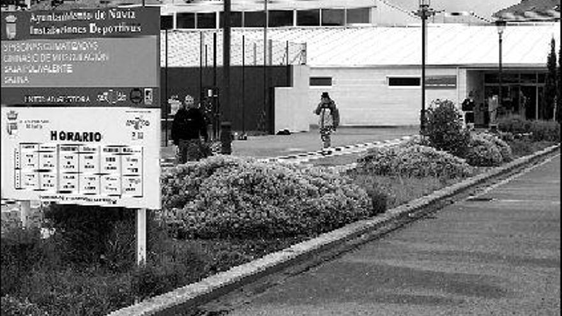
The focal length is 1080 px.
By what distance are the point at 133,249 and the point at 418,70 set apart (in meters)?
53.1

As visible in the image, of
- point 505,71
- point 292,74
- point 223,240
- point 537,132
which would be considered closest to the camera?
point 223,240

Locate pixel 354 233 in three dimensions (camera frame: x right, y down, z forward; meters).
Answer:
(0.90, 0.92, 13.16)

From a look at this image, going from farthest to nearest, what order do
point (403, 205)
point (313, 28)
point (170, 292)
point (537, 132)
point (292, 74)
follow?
point (313, 28) → point (292, 74) → point (537, 132) → point (403, 205) → point (170, 292)

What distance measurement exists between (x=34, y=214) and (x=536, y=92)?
5638cm

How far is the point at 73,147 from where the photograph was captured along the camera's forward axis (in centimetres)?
918

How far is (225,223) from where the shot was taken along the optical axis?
40.3 feet

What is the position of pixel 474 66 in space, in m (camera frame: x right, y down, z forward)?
(10.65, -5.04, 59.78)

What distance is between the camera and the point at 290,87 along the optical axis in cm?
4906

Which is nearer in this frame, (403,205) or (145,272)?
(145,272)

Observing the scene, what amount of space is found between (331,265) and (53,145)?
3331 millimetres

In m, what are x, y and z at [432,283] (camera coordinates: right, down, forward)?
(1.39, 1.15, 9.94)

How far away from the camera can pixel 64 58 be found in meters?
9.00

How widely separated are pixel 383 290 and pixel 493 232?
15.5 feet

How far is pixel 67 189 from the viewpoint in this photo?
30.2 feet

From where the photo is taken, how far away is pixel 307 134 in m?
48.3

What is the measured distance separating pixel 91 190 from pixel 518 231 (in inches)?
268

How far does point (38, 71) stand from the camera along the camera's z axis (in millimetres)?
8992

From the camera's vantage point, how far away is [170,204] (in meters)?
13.2

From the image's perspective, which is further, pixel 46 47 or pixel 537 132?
pixel 537 132

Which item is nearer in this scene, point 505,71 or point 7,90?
point 7,90

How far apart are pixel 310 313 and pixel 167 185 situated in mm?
5391

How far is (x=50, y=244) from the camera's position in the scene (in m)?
9.20
